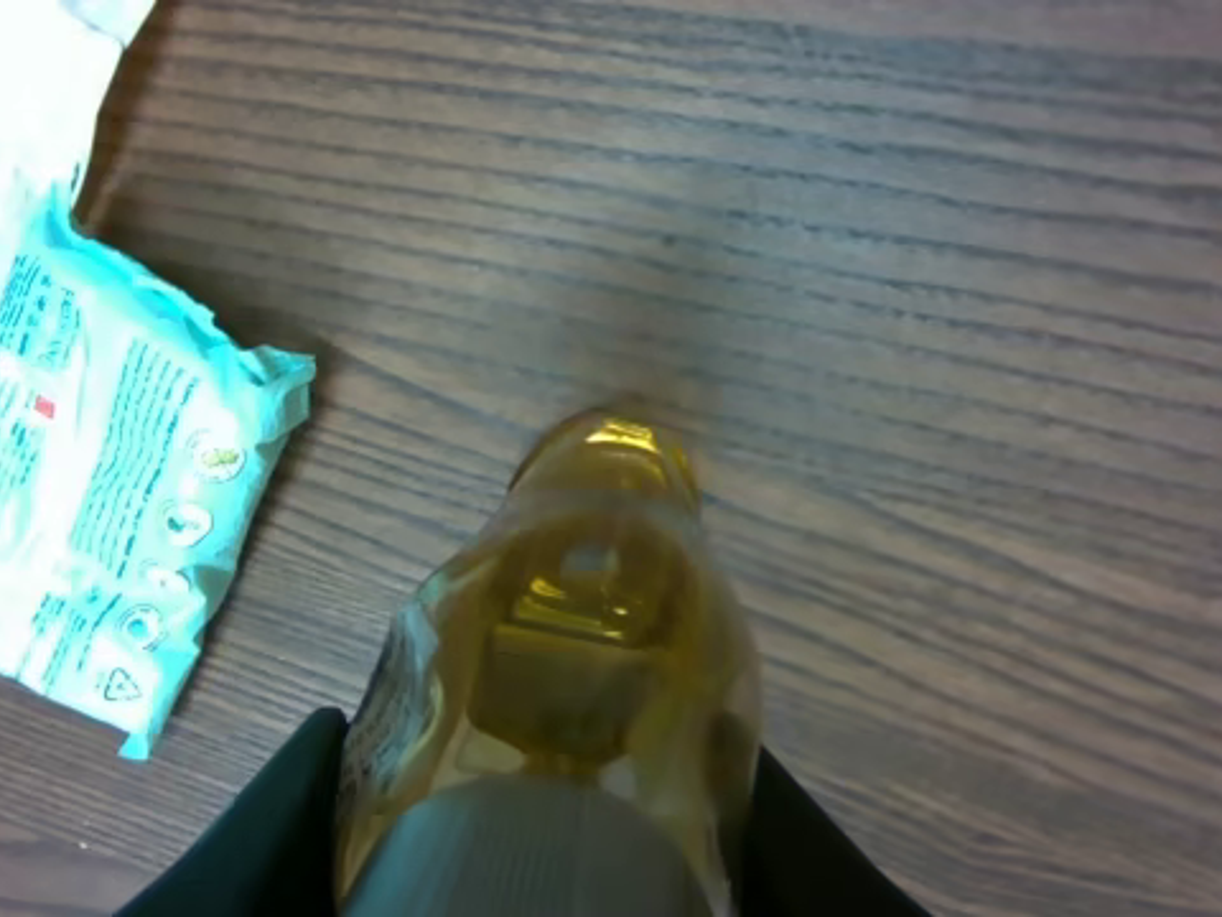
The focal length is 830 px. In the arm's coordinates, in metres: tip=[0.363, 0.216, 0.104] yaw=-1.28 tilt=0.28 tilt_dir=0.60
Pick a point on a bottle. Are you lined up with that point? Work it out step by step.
Bottle: at (556, 722)
Where the gripper would land: (595, 526)
Offset right in the image ~ 0.003 m
Offset up in the image ~ 0.013 m, after correcting for the viewing angle (in raw pixels, the point is below the landing spot)
Image right, in the arm's axes = (cos(yaw), sin(yaw)) = (cos(-1.28), sin(-1.28)) = (0.287, -0.958)
Image up, in the arm's axes = (-sin(yaw), cos(yaw)) = (0.958, 0.287)
Move = offset right * image right + offset up * image up = 0.003 * (0.287, -0.958) + 0.013 * (0.958, 0.287) = (0.013, 0.001) m
Goal = tip + move = (0.363, 0.216) + (0.013, 0.001) = (0.376, 0.217) m
Distance to move = sqrt(0.013**2 + 0.001**2) = 0.013 m
Lined up (within 0.02 m)? 0.013 < 0.02, so yes
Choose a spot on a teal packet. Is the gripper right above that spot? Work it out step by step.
Teal packet: at (128, 421)
Where the gripper would land: (595, 526)
Offset right in the image ~ -0.101 m
Offset up in the image ~ 0.028 m
Image right, in the arm's axes = (cos(yaw), sin(yaw)) = (cos(-1.28), sin(-1.28)) = (0.287, -0.958)
Image up, in the arm's axes = (-sin(yaw), cos(yaw)) = (0.958, 0.287)
Move = offset right * image right + offset up * image up = -0.101 * (0.287, -0.958) + 0.028 * (0.958, 0.287) = (-0.002, 0.105) m
Goal = tip + move = (0.363, 0.216) + (-0.002, 0.105) = (0.361, 0.321) m
Distance to move = sqrt((-0.002)**2 + 0.105**2) = 0.105 m
Lined up (within 0.02 m)? 0.105 >= 0.02, so no
